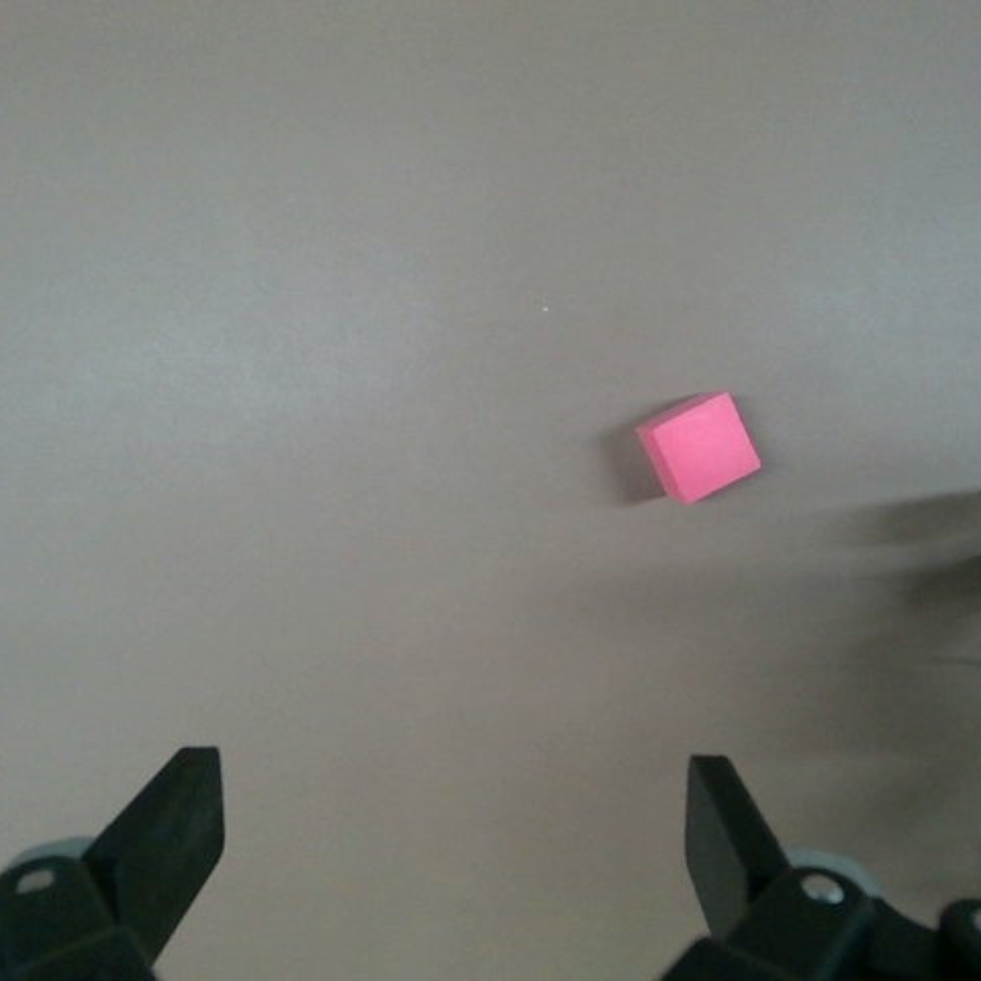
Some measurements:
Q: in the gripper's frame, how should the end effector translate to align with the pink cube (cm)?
14.5 centimeters to the right, 6.2 centimeters up
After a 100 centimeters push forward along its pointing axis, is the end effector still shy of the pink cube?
no
